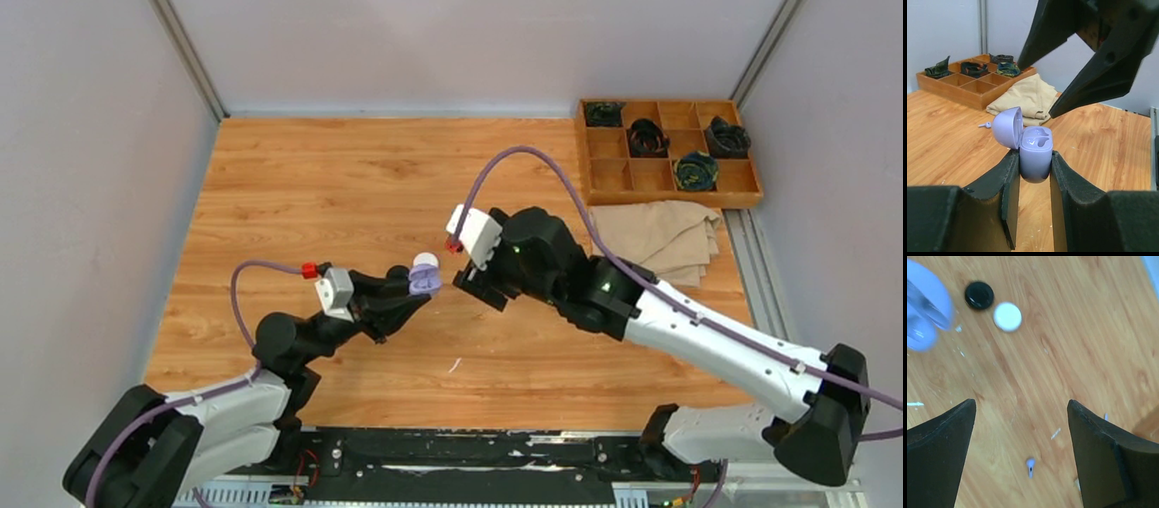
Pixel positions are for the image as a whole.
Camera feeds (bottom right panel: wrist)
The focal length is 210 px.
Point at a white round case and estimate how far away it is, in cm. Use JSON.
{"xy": [1007, 316], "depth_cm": 35.4}
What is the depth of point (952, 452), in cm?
10.6
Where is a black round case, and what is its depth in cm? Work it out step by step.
Position in the image: (979, 294)
Endpoints: (964, 295), (994, 295)
Span in pixels = 994 - 964 = 30 px
Real span ≈ 4.8 cm
Distance from the camera = focal length × real span / span in pixels = 210 × 4.8 / 30 = 33.6 cm
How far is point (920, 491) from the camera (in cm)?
7.6
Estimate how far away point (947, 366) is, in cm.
33.1
